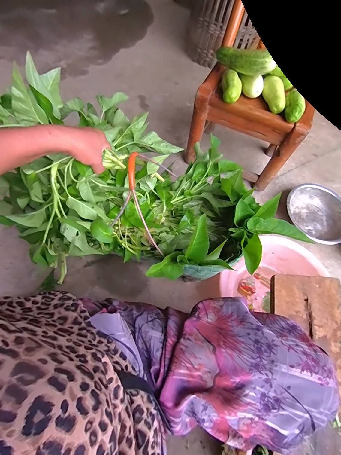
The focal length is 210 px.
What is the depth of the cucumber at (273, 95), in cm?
68.9
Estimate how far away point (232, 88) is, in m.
0.66
